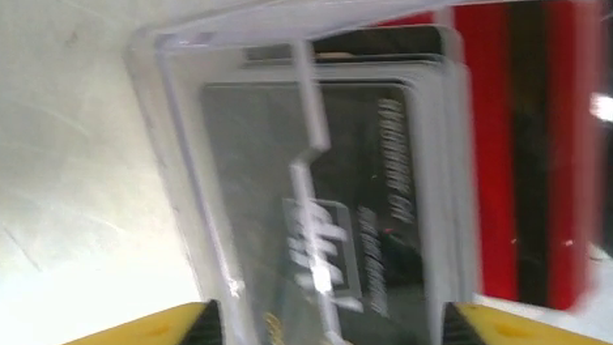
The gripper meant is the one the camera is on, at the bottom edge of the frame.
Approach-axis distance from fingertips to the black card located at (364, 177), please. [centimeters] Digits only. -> 2.6
